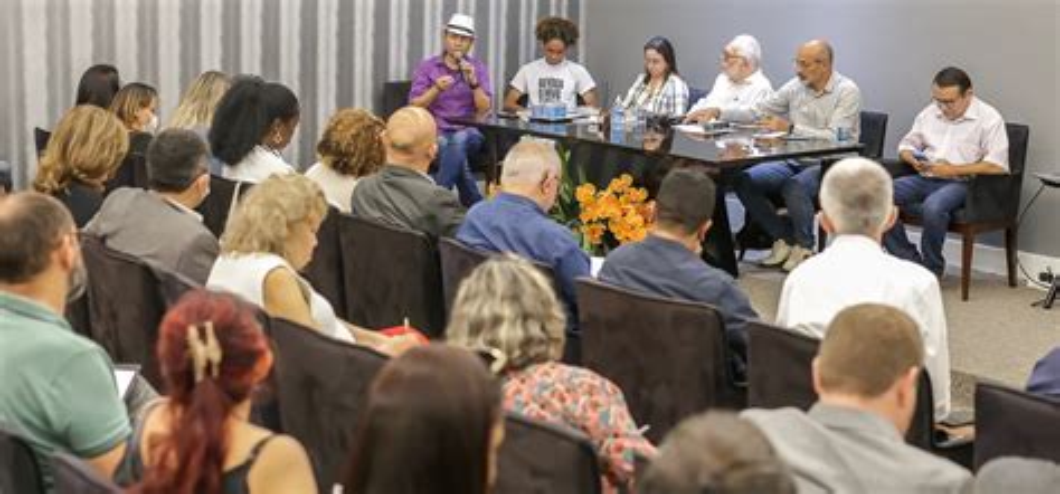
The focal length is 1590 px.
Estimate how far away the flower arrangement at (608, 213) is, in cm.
601.6
